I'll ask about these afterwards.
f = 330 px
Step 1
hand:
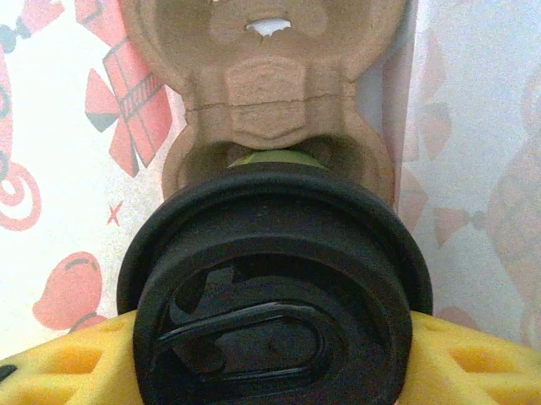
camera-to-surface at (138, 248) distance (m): 0.083
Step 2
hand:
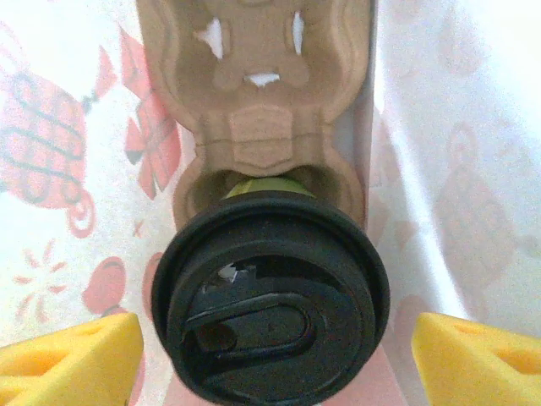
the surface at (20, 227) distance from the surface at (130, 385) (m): 0.052
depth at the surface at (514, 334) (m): 0.074
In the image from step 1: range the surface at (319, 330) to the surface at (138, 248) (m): 0.049
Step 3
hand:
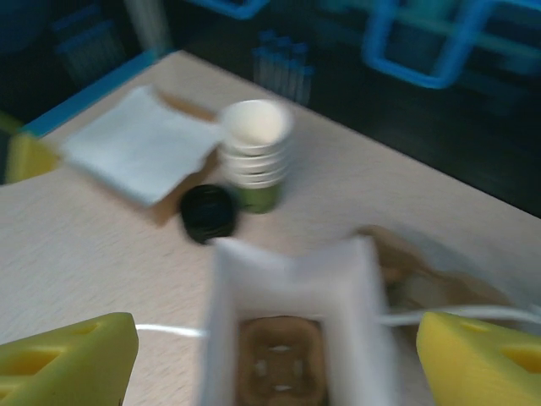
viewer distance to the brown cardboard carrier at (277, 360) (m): 0.420
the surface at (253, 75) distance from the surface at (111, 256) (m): 0.471
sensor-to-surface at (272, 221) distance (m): 0.543
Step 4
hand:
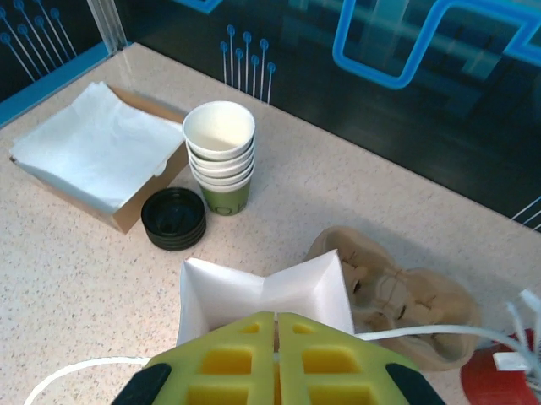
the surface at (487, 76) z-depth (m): 0.437
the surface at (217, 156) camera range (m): 0.388
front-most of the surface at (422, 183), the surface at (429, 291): surface at (429, 291)
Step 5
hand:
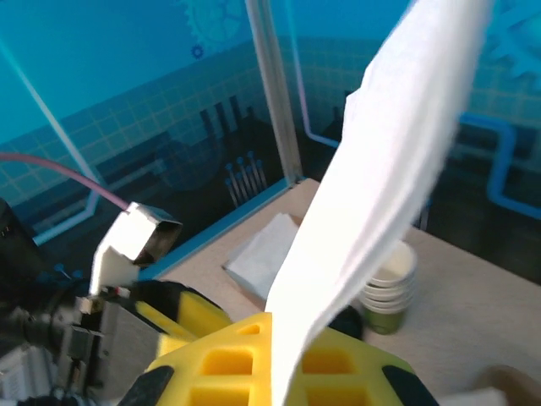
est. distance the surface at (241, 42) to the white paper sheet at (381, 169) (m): 0.834
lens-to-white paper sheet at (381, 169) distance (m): 0.055
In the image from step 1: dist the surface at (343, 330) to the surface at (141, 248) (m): 0.054
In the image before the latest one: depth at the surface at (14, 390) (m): 0.398
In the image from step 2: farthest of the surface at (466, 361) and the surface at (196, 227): surface at (196, 227)
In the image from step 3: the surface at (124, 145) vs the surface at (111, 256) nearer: surface at (111, 256)
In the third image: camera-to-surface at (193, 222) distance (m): 0.491
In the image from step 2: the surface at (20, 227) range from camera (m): 0.090
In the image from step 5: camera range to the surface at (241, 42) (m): 0.789
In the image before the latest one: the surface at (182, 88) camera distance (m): 0.699
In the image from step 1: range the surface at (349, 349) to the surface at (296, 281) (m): 0.022
